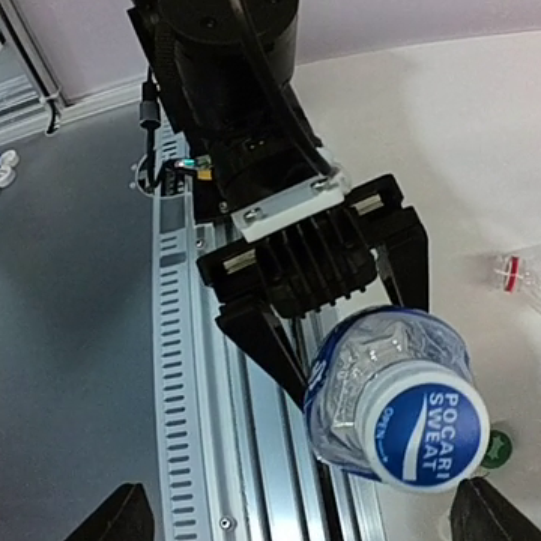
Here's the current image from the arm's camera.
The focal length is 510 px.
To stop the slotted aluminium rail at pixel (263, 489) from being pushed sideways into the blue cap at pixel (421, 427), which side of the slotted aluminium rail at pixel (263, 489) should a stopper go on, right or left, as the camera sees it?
right
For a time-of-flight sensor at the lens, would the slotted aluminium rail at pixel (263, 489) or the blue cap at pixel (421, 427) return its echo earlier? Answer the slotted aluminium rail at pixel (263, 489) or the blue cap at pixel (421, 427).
the blue cap
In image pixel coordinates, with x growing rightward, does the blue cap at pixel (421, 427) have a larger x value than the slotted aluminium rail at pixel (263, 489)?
yes
